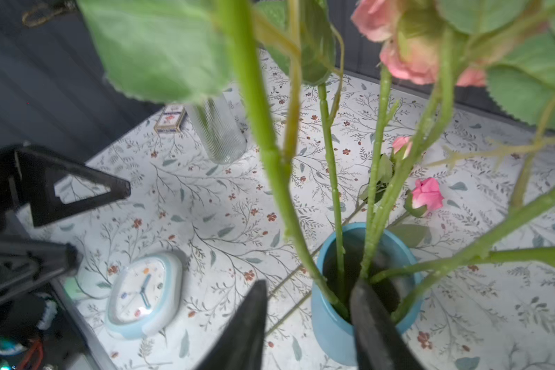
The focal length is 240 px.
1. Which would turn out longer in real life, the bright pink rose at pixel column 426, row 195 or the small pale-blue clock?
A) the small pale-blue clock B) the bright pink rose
A
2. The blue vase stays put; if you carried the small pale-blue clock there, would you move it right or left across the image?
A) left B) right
B
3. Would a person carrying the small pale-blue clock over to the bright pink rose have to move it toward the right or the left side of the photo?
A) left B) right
B
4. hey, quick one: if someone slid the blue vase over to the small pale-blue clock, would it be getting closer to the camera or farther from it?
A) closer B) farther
B
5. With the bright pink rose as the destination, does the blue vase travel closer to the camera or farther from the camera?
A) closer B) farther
B
